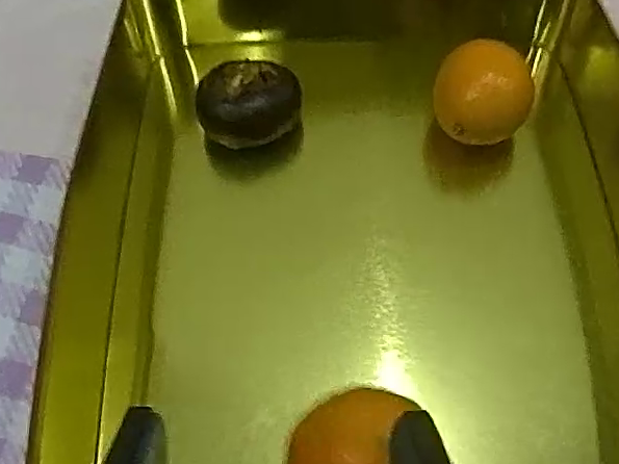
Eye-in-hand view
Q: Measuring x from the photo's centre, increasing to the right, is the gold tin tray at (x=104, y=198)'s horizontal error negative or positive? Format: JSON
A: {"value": "negative"}
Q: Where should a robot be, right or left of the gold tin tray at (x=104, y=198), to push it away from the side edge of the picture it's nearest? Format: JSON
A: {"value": "left"}
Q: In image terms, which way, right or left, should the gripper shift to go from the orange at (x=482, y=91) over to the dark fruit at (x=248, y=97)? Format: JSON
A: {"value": "left"}
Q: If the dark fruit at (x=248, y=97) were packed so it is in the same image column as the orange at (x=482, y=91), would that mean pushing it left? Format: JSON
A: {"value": "no"}
